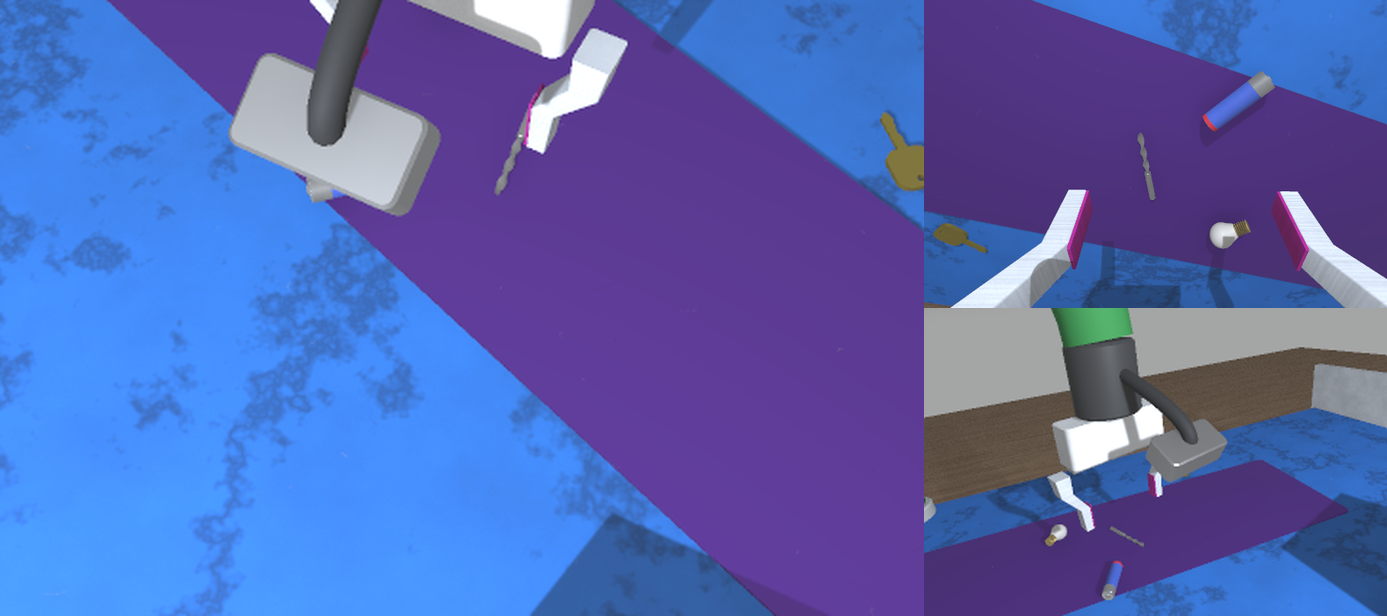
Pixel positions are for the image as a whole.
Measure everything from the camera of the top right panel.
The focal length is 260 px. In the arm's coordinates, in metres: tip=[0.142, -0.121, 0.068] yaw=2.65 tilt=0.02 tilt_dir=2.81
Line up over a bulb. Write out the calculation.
Bulb: at (1227, 233)
Going straight down, the gripper lands at: (1174, 120)
Gap right in the picture: about 0.050 m
Gap up in the picture: about -0.110 m
Picture right, in the arm's axes = (cos(yaw), sin(yaw)) = (cos(2.65), sin(2.65)) = (-0.882, 0.472)
Picture up, in the arm's axes = (-sin(yaw), cos(yaw)) = (-0.472, -0.882)
Move = gap right * picture right + gap up * picture up = 0.050 * (-0.882, 0.472) + (-0.110) * (-0.472, -0.882) = (0.008, 0.121) m
Target = tip + move = (0.142, -0.121) + (0.008, 0.121) = (0.150, 0.000) m
Length of the move = sqrt(0.008^2 + 0.121^2) = 0.121 m
Lined up already (within 0.02 m)? 0.121 >= 0.02, so no
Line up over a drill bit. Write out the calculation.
Drill bit: at (1146, 167)
Going straight down, the gripper lands at: (1174, 120)
Gap right in the picture: about -0.023 m
Gap up in the picture: about -0.043 m
Picture right, in the arm's axes = (cos(yaw), sin(yaw)) = (cos(2.65), sin(2.65)) = (-0.882, 0.472)
Picture up, in the arm's axes = (-sin(yaw), cos(yaw)) = (-0.472, -0.882)
Move = gap right * picture right + gap up * picture up = -0.023 * (-0.882, 0.472) + (-0.043) * (-0.472, -0.882) = (0.041, 0.027) m
Target = tip + move = (0.142, -0.121) + (0.041, 0.027) = (0.183, -0.094) m
Length of the move = sqrt(0.041^2 + 0.027^2) = 0.049 m
Lined up already (within 0.02 m)? 0.049 >= 0.02, so no
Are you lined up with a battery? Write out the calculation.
Battery: at (1238, 101)
Going straight down, the gripper lands at: (1174, 120)
Gap right in the picture: about 0.041 m
Gap up in the picture: about 0.022 m
Picture right, in the arm's axes = (cos(yaw), sin(yaw)) = (cos(2.65), sin(2.65)) = (-0.882, 0.472)
Picture up, in the arm's axes = (-sin(yaw), cos(yaw)) = (-0.472, -0.882)
Move = gap right * picture right + gap up * picture up = 0.041 * (-0.882, 0.472) + 0.022 * (-0.472, -0.882) = (-0.047, 0.000) m
Target = tip + move = (0.142, -0.121) + (-0.047, 0.000) = (0.095, -0.121) m
Length of the move = sqrt((-0.047)^2 + 0.000^2) = 0.047 m
Lined up (within 0.02 m)? 0.047 >= 0.02, so no
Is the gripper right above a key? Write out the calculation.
Key: at (956, 236)
Going straight down, the gripper lands at: (1174, 120)
Gap right in the picture: about -0.211 m
Gap up in the picture: about -0.131 m
Picture right, in the arm's axes = (cos(yaw), sin(yaw)) = (cos(2.65), sin(2.65)) = (-0.882, 0.472)
Picture up, in the arm's axes = (-sin(yaw), cos(yaw)) = (-0.472, -0.882)
Move = gap right * picture right + gap up * picture up = -0.211 * (-0.882, 0.472) + (-0.131) * (-0.472, -0.882) = (0.248, 0.016) m
Target = tip + move = (0.142, -0.121) + (0.248, 0.016) = (0.390, -0.105) m
Length of the move = sqrt(0.248^2 + 0.016^2) = 0.249 m
Lined up (within 0.02 m)? 0.249 >= 0.02, so no
